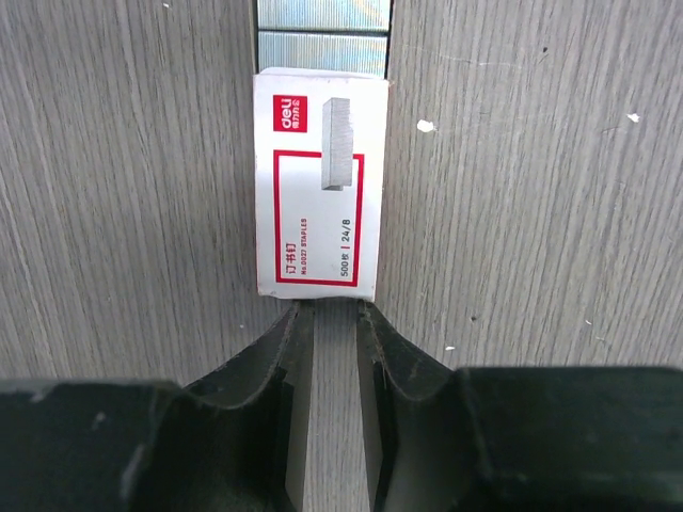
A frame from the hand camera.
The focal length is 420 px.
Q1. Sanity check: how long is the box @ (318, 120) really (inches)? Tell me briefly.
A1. The maximum extent of the box @ (318, 120) is roughly 2.6 in.

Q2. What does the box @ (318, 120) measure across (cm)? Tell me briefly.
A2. The width of the box @ (318, 120) is 3.7 cm.

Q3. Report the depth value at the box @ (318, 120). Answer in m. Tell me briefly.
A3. The camera sees the box @ (318, 120) at a depth of 0.117 m.

